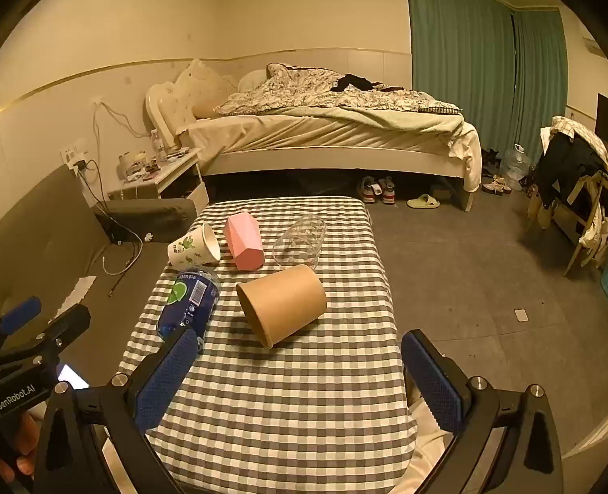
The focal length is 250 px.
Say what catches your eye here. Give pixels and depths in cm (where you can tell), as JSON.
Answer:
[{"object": "pink faceted cup", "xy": [242, 242], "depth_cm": 38.5}, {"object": "checkered table", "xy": [281, 409], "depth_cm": 23.1}, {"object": "lime label", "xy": [190, 300], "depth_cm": 28.3}, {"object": "brown paper cup", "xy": [284, 302], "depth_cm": 26.6}, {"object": "white printed paper cup", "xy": [194, 246], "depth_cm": 38.1}, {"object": "clear glass", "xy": [300, 242]}]

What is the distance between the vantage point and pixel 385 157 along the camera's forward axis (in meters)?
1.325

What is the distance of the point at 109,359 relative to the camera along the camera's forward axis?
46.7 cm

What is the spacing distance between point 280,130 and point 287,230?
1.066 metres

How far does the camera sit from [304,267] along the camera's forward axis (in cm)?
30.6

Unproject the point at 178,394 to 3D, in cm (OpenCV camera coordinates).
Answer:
(-16.0, 18.5, 23.9)

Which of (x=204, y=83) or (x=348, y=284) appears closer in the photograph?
(x=348, y=284)

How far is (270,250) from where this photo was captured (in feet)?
1.465

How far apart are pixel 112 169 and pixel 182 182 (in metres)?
0.460

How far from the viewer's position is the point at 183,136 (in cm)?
137.9

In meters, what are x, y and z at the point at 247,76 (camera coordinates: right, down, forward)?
(-0.462, -1.435, 1.650)

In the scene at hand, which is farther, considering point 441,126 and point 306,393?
point 441,126

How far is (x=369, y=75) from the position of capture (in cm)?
218.8

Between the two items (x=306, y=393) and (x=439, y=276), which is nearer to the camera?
(x=306, y=393)

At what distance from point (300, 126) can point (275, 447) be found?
1.431m

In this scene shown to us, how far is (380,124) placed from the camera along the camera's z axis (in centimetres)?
120.9

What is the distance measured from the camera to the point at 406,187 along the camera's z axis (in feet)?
5.396

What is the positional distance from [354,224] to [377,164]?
1.032 m
